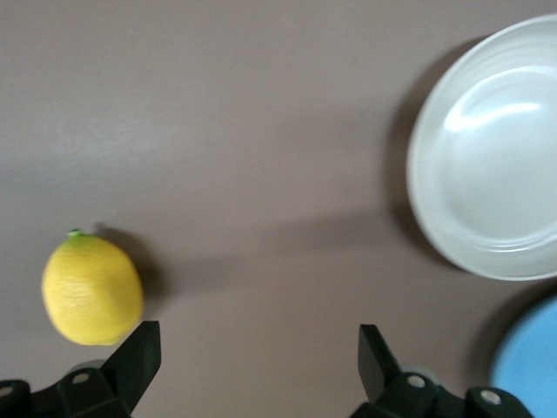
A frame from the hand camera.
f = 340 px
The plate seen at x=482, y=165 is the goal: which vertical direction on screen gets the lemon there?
Up.

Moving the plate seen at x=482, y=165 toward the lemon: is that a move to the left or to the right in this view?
Left.

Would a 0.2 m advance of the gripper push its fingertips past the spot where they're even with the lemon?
Yes.

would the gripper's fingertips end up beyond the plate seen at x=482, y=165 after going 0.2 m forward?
Yes.

